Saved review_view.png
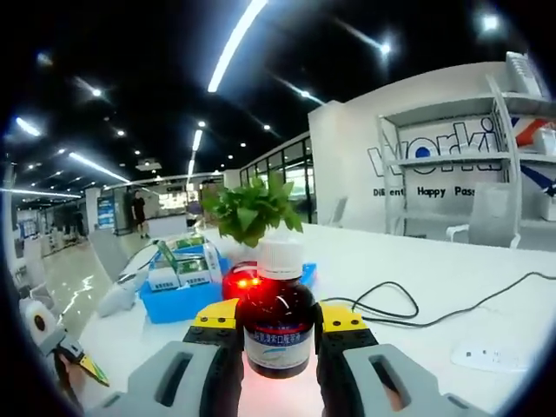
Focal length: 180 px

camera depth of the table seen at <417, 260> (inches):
17.9
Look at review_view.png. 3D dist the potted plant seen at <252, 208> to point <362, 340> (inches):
22.4
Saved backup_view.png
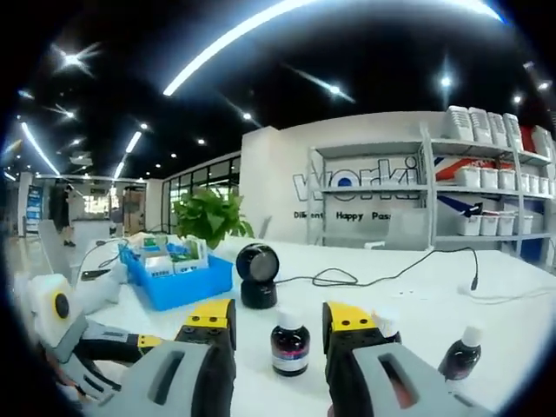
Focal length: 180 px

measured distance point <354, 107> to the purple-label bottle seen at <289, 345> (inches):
125.3
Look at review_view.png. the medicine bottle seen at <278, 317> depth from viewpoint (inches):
3.3
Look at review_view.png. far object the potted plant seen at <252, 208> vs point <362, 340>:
potted plant seen at <252, 208>
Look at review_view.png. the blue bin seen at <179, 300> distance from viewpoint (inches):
11.5
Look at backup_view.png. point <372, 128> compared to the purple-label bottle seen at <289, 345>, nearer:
purple-label bottle seen at <289, 345>
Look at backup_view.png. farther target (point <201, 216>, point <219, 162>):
point <219, 162>
